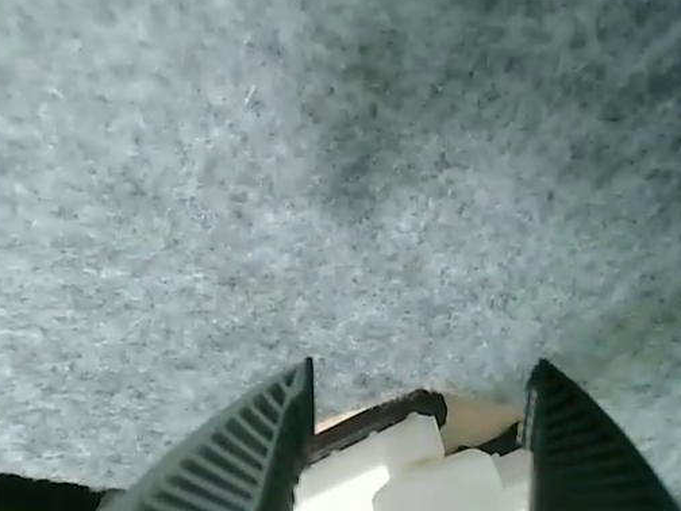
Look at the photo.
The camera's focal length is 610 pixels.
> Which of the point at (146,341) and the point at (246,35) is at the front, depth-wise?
the point at (246,35)
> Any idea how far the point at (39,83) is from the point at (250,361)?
9.2 cm
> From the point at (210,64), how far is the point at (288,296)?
6.5 cm
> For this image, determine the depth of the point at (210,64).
12.4 cm
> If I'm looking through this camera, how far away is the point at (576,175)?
15.0 cm
